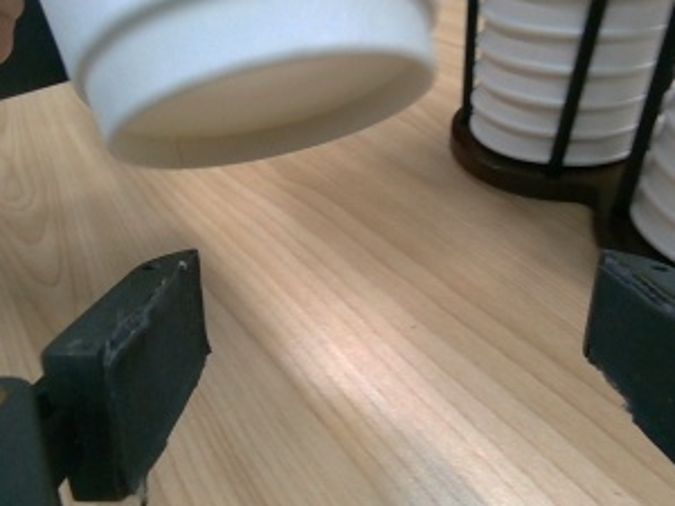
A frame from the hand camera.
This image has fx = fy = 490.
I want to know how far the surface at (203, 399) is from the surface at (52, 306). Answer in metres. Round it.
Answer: Approximately 0.09m.
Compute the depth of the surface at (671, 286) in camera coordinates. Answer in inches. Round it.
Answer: Approximately 3in.
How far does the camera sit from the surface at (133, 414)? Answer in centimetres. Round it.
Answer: Approximately 7cm.
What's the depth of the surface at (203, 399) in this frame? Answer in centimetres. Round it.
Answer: Approximately 17cm.
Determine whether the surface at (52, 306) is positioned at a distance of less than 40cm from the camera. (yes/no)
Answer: Yes.
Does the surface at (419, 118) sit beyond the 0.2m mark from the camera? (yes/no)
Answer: Yes.
